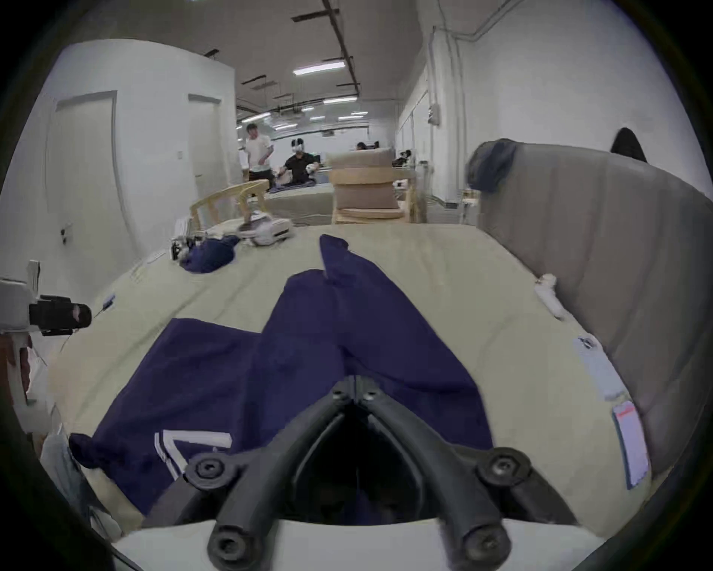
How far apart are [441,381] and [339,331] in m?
0.17

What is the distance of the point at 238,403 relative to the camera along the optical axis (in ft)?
0.74

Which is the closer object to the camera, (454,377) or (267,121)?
(454,377)

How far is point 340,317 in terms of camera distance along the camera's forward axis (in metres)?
0.35

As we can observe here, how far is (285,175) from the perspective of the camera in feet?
9.67

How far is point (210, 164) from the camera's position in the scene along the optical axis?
7.706ft

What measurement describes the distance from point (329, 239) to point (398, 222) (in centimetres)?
78.1

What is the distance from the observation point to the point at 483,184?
0.63 metres

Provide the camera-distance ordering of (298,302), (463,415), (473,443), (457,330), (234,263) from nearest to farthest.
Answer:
(473,443) → (463,415) → (457,330) → (298,302) → (234,263)

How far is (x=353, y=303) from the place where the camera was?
38.2cm

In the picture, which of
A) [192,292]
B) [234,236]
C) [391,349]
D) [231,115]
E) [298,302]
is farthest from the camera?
[231,115]

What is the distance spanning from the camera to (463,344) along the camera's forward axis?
0.31 meters

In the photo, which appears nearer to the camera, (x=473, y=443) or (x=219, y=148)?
(x=473, y=443)

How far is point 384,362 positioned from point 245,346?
22.7 cm

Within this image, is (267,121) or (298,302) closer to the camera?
(298,302)

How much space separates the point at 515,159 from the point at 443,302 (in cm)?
54.4

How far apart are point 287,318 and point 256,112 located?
9.11 m

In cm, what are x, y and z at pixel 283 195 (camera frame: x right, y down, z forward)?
(-73.0, -90.1, 193.2)

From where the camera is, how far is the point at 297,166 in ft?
9.44

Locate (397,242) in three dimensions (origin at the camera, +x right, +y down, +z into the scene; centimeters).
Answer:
(13.6, -14.1, 69.2)

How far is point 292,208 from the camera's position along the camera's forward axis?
6.227 feet

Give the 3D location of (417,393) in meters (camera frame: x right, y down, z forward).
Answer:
(0.075, 0.135, 0.236)

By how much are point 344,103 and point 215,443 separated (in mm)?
8354
